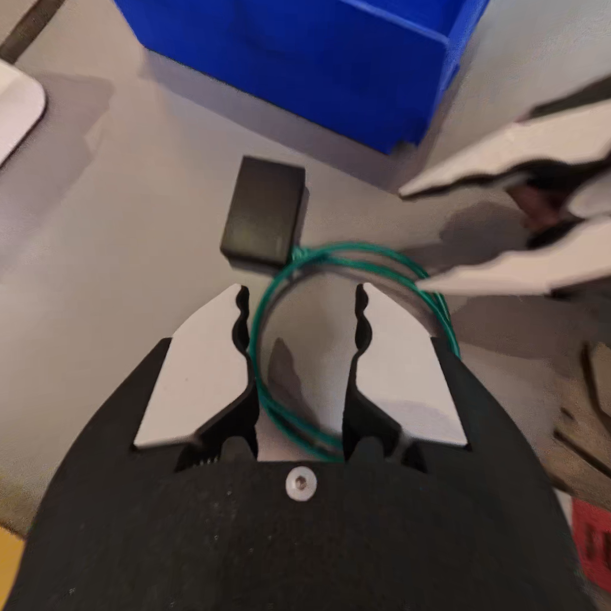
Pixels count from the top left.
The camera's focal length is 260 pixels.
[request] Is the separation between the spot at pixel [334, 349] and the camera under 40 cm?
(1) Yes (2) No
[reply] 1
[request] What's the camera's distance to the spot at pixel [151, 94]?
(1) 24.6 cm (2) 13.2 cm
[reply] 1
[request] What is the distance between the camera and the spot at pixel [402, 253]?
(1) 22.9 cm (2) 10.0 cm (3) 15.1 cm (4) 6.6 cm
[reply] 1
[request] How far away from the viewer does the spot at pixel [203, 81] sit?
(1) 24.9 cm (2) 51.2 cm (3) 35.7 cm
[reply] 1
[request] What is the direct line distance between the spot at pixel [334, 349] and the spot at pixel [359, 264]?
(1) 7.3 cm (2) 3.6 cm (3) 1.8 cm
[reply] 1
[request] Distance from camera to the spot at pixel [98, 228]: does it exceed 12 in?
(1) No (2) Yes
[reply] 1
